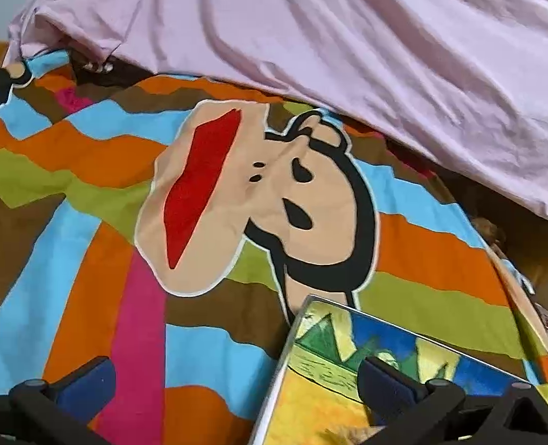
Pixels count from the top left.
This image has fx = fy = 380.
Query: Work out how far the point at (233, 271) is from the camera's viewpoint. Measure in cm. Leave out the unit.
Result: 34.2
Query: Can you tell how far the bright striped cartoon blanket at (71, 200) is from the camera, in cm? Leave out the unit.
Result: 27.7
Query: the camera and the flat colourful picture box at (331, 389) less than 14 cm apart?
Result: No
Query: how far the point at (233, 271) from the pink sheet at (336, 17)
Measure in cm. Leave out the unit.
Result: 52.7
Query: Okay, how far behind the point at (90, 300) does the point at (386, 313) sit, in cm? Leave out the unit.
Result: 16.8
